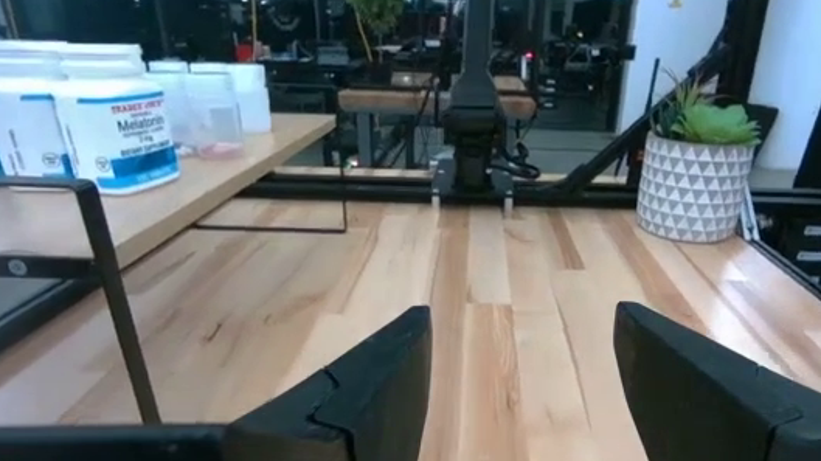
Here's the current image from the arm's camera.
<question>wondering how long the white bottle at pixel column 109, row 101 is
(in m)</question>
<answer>0.075 m or so.</answer>
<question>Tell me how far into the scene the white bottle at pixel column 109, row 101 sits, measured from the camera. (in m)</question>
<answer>0.277 m from the camera.</answer>
